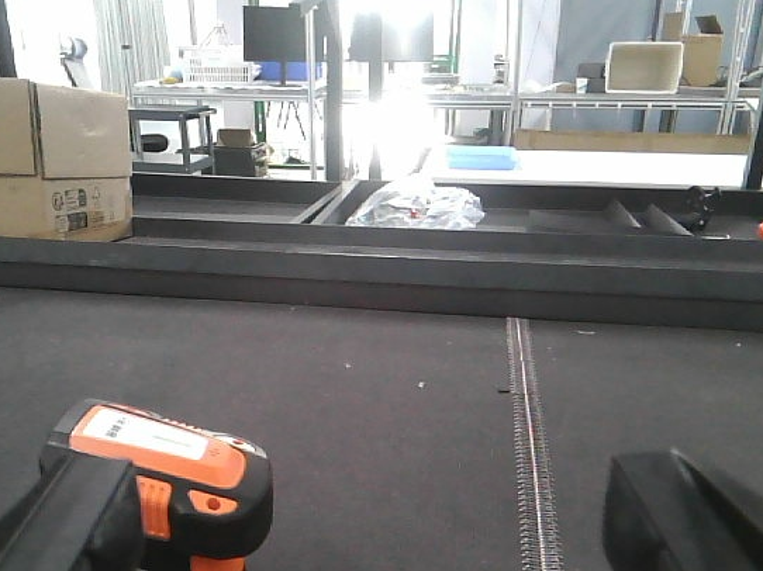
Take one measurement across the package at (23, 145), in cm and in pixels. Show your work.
Real size ≈ 22.3 cm
Edges: (23, 80), (23, 236)
Apparent size = 236 − 80 = 156 px
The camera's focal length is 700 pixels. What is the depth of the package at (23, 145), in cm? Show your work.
Distance from the camera = focal length × real size / apparent size = 700 × 22.3 / 156 = 100.1 cm
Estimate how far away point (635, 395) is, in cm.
73.2
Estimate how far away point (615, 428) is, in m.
0.674
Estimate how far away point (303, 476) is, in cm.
60.1
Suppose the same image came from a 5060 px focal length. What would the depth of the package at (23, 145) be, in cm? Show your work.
Distance from the camera = focal length × real size / apparent size = 5060 × 22.3 / 156 = 723.3 cm
